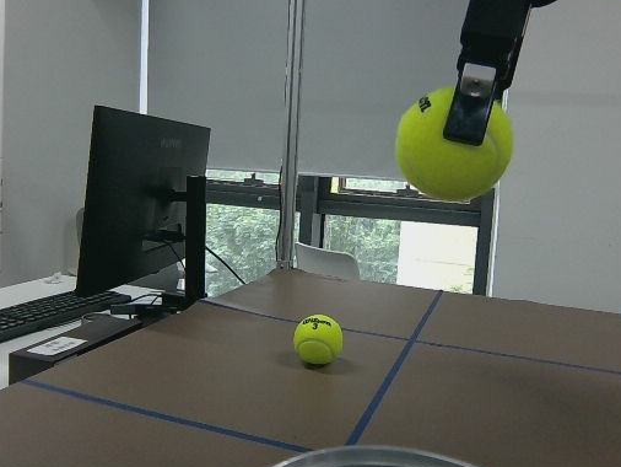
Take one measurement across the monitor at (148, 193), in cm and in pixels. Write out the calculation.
Physical span ≈ 31.2 cm
Opposite edges: (141, 276), (156, 117)
Span in the image = √((156 − 141)² + (276 − 117)²) = 160 px
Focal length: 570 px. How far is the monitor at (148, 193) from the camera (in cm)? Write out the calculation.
Depth = focal length × physical span ÷ span in the image = 570 × 31.2 ÷ 160 = 111.2 cm
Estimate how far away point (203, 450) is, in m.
0.551
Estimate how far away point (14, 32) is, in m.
2.128
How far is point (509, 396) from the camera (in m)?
0.727
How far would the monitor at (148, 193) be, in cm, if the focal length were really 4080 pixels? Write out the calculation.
Depth = focal length × physical span ÷ span in the image = 4080 × 31.2 ÷ 160 = 795.6 cm
